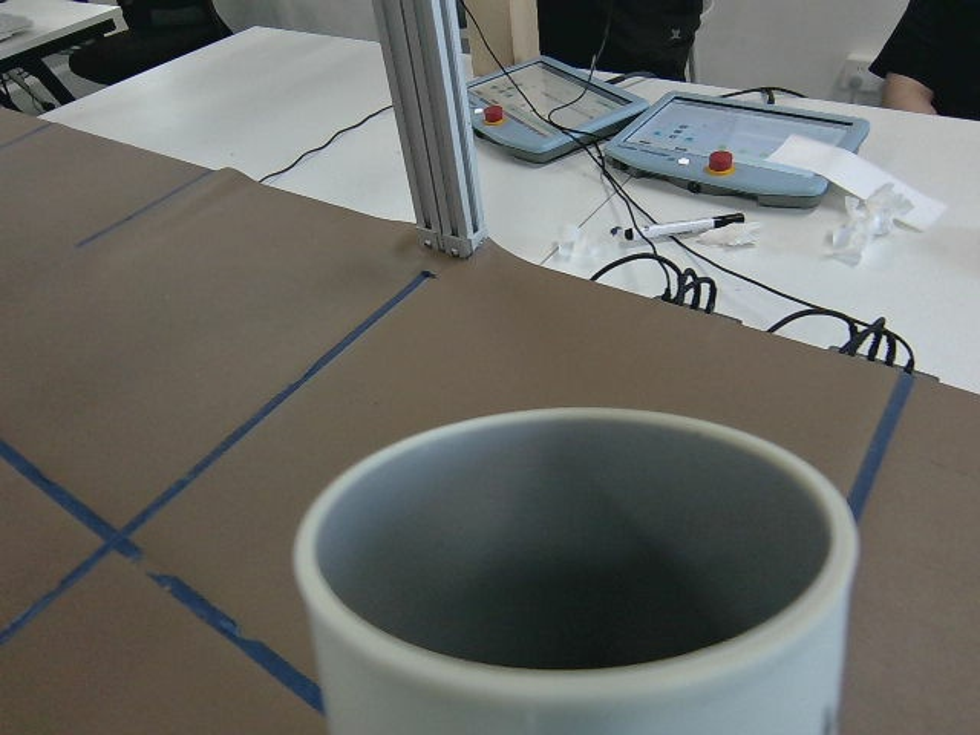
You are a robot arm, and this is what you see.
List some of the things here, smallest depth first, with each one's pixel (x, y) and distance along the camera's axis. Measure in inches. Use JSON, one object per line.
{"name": "white cup", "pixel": [547, 571], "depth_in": 5.9}
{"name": "aluminum profile post", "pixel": [418, 39], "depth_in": 21.3}
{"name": "crumpled white tissue", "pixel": [873, 218], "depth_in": 31.5}
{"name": "crumpled white tissue", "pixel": [732, 236], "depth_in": 32.4}
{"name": "white marker pen", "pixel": [700, 225], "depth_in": 33.1}
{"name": "white paper sheet", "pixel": [859, 176], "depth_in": 33.2}

